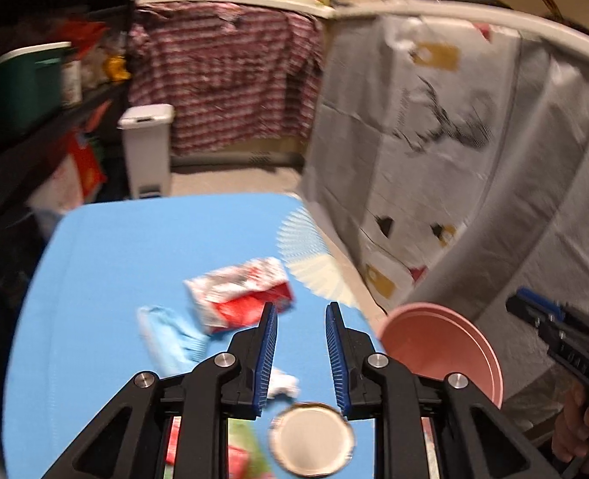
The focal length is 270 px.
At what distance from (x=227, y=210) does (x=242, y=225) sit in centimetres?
4.8

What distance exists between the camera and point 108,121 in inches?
31.71

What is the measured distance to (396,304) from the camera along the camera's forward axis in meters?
0.693

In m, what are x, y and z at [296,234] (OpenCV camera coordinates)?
(0.004, -0.009, 0.436)

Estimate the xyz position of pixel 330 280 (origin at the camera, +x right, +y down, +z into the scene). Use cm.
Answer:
(5.0, 5.7, 36.5)

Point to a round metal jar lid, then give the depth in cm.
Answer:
(312,440), 19.9 cm

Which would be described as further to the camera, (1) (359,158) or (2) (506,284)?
(1) (359,158)

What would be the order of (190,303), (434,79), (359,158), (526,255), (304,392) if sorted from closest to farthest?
(304,392) → (190,303) → (526,255) → (434,79) → (359,158)

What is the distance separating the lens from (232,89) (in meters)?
0.974

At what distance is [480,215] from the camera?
0.390m

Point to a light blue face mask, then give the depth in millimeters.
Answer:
[170,340], 228 millimeters

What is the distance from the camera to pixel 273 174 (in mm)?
1295

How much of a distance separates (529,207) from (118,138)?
4.433 feet

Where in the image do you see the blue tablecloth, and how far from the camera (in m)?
(129, 255), 0.330 m

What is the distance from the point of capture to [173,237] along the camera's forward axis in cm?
37.7

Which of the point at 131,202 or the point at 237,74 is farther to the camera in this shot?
the point at 237,74

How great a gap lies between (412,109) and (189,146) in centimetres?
91.4

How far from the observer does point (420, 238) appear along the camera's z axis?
0.591 m

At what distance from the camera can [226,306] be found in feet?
0.916

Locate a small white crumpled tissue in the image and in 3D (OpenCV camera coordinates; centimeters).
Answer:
(283, 383), at (-1.1, 13.0, 21.5)

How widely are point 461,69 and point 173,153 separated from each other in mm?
1090
